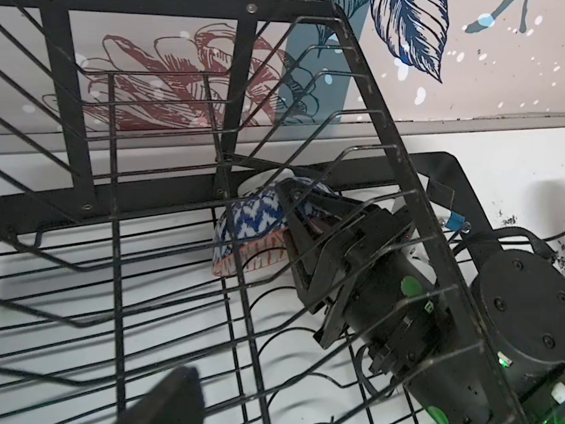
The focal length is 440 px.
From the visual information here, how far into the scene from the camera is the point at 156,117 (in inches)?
20.92

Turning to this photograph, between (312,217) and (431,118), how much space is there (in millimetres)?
366

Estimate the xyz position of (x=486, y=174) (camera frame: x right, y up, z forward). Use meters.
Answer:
(0.277, 0.045, 0.558)

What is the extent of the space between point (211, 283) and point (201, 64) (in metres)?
0.212

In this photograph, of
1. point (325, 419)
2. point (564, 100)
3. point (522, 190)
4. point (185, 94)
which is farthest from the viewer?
point (564, 100)

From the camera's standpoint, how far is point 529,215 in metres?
0.535

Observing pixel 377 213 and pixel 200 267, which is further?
pixel 200 267

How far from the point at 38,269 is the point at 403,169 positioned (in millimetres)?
308

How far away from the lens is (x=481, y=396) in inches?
9.52

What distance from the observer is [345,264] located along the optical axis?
27.8cm

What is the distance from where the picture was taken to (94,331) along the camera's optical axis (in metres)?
0.395

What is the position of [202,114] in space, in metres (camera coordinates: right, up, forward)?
(-0.085, 0.107, 0.538)

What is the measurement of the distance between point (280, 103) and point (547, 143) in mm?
421

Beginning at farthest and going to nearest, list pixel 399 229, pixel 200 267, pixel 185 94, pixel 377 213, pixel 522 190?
1. pixel 522 190
2. pixel 185 94
3. pixel 200 267
4. pixel 377 213
5. pixel 399 229

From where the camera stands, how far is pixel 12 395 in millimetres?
369

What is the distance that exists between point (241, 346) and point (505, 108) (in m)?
0.521

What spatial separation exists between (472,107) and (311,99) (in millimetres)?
269

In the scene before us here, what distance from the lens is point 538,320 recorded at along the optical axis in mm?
200

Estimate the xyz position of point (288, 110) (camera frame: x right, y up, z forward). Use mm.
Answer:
(9, 119, 557)

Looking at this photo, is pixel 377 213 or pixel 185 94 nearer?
pixel 377 213

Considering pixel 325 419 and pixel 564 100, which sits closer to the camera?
pixel 325 419

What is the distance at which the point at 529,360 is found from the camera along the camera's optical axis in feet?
0.630

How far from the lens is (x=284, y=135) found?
0.566 meters
